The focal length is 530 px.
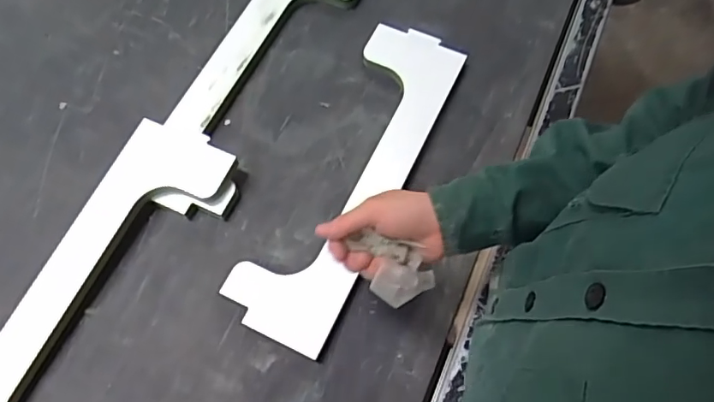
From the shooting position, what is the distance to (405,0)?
0.780 m

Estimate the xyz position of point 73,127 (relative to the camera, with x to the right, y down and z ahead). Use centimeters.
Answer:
(-37.3, -9.6, 69.4)

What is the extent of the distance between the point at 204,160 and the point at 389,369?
1.061 ft

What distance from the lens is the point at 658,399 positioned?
0.232m

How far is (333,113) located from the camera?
699mm

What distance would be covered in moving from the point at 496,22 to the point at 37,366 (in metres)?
0.711

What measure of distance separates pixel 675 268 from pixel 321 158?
1.537 ft

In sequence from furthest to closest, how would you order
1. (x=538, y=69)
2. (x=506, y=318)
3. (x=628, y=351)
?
(x=538, y=69), (x=506, y=318), (x=628, y=351)

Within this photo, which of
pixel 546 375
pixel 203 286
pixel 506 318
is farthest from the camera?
pixel 203 286

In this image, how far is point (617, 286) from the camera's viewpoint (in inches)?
11.38

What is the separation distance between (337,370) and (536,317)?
0.895 feet

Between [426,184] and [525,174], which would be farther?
[426,184]

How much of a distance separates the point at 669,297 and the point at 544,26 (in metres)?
0.577

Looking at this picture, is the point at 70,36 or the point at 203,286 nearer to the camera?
the point at 203,286

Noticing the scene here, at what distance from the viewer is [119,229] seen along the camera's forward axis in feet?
2.043

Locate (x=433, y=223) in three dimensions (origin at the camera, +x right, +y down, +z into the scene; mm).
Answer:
(65, 19, 445)

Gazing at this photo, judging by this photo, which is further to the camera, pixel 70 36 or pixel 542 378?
pixel 70 36

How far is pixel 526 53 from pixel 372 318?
42.0 cm

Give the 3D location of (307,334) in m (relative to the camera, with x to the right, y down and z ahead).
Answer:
(-0.053, 0.144, 0.571)

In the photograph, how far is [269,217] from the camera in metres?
0.638

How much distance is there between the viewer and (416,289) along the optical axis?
455 millimetres

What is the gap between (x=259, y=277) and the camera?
0.590 m

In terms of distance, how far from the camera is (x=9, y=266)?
2.050 feet
